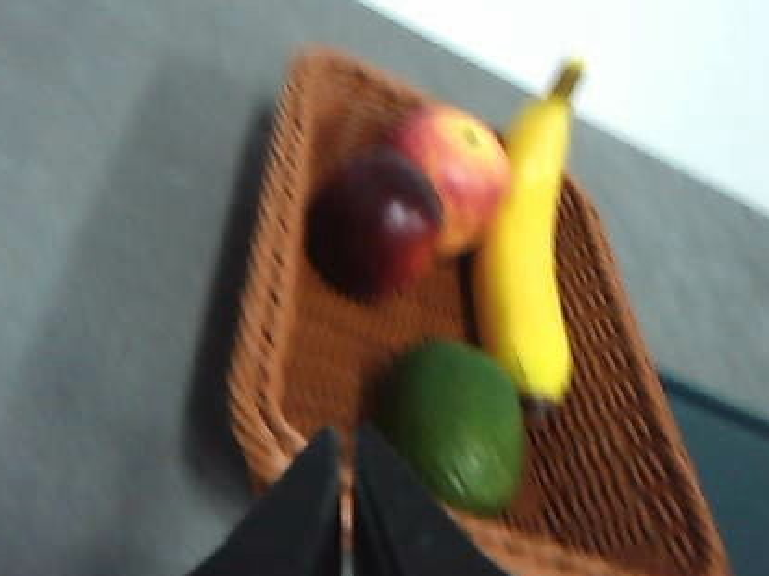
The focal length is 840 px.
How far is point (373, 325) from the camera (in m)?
0.390
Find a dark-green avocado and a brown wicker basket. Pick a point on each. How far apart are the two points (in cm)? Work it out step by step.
Dark-green avocado: at (454, 423), depth ≈ 29.2 cm
Brown wicker basket: at (629, 545), depth ≈ 32.7 cm
Offset across the image ≈ 9.0 cm
Depth offset = 32.7 - 29.2 = 3.5 cm
Distance = √(offset across the image² + depth offset²) = √(9.0² + 3.5²) = 9.7 cm
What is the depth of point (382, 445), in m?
0.114
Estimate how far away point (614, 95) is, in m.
0.771
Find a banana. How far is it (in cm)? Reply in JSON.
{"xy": [527, 265], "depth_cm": 41.6}
